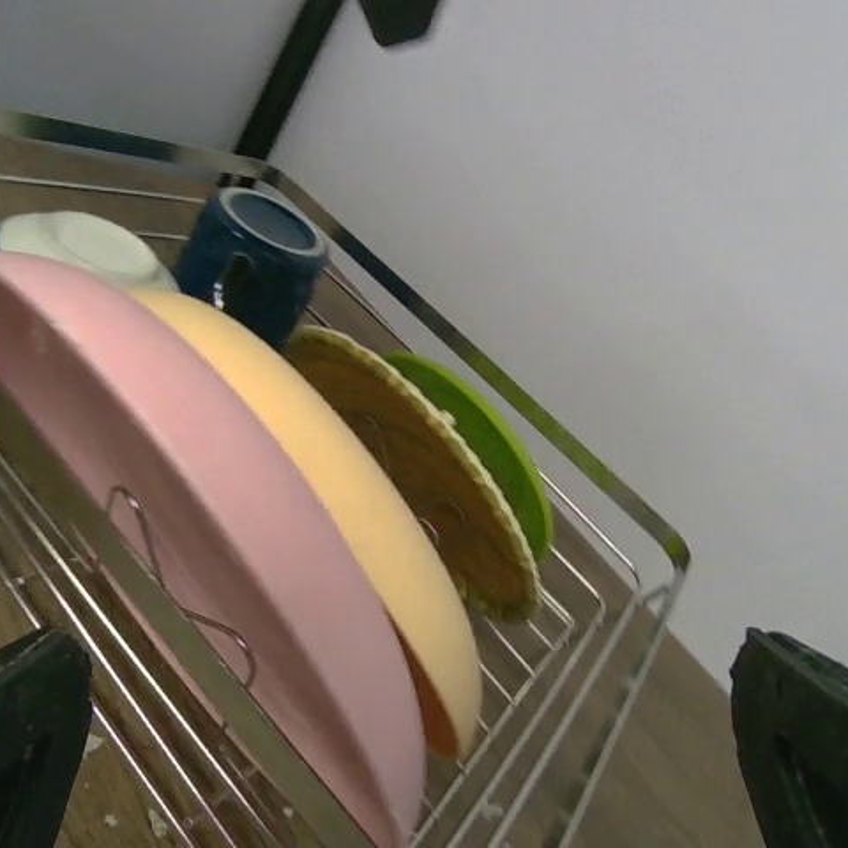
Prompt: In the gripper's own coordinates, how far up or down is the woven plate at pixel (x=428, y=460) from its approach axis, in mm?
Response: In the end effector's frame, the vertical correction needed to align with the woven plate at pixel (x=428, y=460) is 62 mm down.

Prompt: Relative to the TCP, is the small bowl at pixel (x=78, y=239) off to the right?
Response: No

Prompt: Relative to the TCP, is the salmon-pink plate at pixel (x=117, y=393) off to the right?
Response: No

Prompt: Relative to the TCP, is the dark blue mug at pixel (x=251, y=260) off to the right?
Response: No

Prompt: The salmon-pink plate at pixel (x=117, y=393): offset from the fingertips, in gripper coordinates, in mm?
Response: The gripper should go 54 mm left, 23 mm up and 45 mm forward.

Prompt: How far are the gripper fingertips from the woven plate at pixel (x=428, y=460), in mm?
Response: 189 mm from the fingertips.

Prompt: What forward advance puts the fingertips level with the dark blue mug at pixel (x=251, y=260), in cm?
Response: Around 32.9 cm forward.

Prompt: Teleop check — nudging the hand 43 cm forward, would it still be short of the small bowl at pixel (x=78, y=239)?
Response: No

